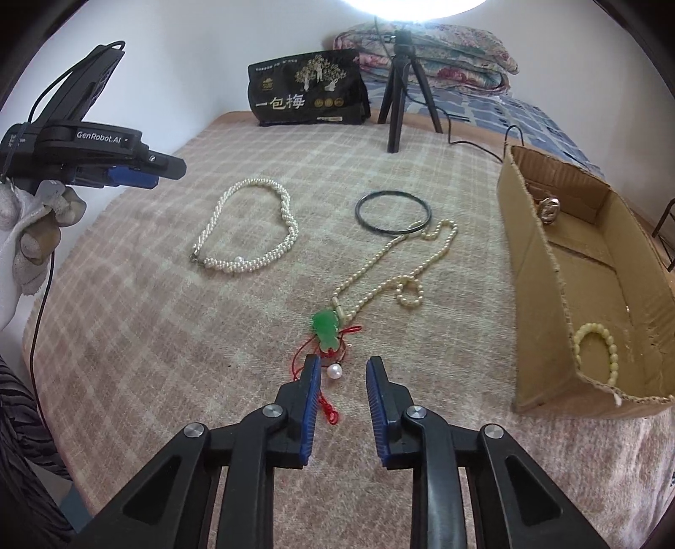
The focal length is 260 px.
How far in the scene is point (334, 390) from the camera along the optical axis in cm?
14.2

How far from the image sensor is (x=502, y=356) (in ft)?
0.459

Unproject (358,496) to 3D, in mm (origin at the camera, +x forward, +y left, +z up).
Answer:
(105, -10, -106)

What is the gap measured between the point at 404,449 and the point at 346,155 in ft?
1.104

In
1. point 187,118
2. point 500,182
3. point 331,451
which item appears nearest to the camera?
point 331,451

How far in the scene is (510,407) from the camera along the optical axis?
121 mm

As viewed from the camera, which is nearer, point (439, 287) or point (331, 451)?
point (331, 451)

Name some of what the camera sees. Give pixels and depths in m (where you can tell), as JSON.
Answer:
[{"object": "ring", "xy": [549, 206]}, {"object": "open cardboard box", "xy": [535, 262], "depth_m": 0.128}, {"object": "pale bead bracelet", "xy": [606, 347]}, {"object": "thin pearl strand", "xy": [380, 262]}, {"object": "thick twisted pearl necklace", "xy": [286, 220]}, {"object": "black snack bag", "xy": [308, 88], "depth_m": 0.362}]

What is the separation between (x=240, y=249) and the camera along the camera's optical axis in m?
0.218

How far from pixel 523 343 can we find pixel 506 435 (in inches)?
3.74

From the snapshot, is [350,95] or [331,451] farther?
[350,95]

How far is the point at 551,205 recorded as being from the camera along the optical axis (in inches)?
7.23

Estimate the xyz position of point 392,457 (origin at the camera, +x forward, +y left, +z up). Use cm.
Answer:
(6.4, -1.5, -4.8)

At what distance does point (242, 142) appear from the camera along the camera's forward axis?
390mm

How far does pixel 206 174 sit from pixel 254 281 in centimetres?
25.4

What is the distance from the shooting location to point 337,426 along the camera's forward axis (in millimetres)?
130

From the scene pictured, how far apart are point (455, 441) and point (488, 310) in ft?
0.393

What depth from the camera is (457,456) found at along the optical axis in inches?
2.48
